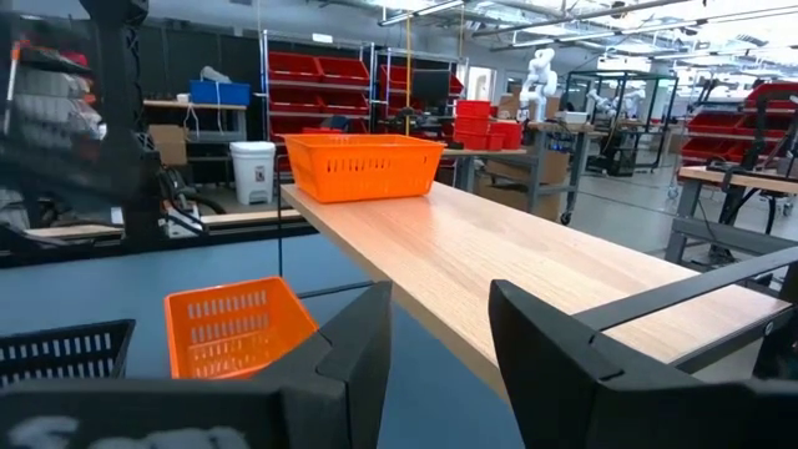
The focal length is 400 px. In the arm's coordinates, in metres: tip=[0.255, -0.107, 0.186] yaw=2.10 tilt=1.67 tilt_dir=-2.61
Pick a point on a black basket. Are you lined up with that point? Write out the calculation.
Black basket: at (81, 351)
Going straight down, the gripper lands: below the image
Offset right in the image ≈ -0.269 m
Offset up in the image ≈ 0.191 m
Image right, in the arm's axes = (cos(yaw), sin(yaw)) = (cos(2.10), sin(2.10)) = (-0.505, 0.863)
Image up, in the arm's axes = (-sin(yaw), cos(yaw)) = (-0.863, -0.505)
Move = offset right × image right + offset up × image up = -0.269 × (-0.505, 0.863) + 0.191 × (-0.863, -0.505) = (-0.029, -0.329) m
New position = tip + move = (0.255, -0.107) + (-0.029, -0.329) = (0.226, -0.436) m
Length of the move = √((-0.029)² + (-0.329)²) = 0.330 m
Lined up (within 0.02 m)? 0.330 ≥ 0.02, so no
